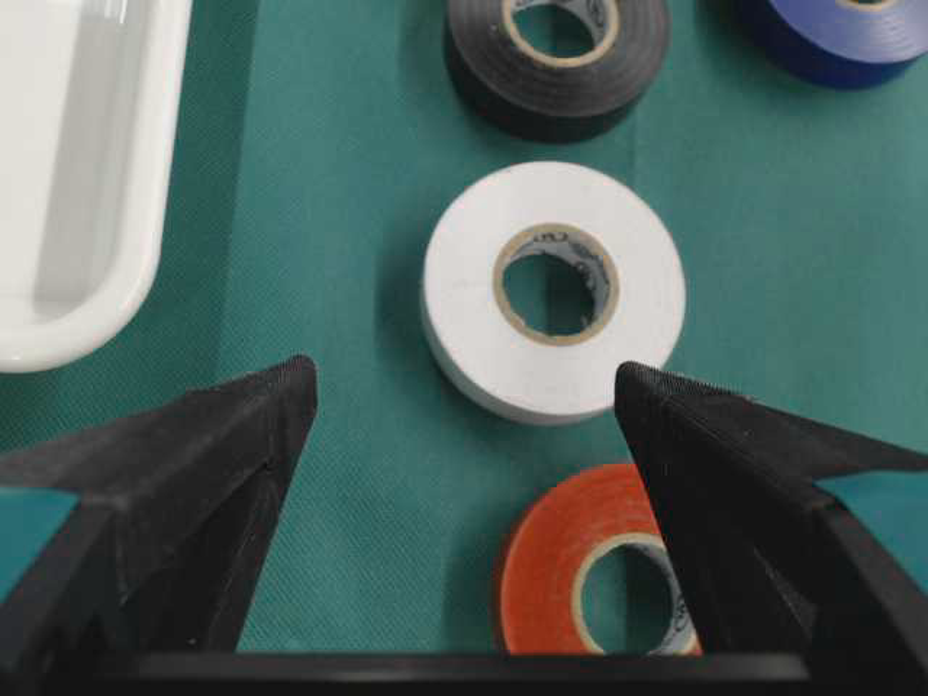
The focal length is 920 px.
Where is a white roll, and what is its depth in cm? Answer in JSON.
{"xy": [556, 209], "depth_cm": 27.1}
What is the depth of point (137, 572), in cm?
10.0
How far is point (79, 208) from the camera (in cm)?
26.8
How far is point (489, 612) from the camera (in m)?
0.255
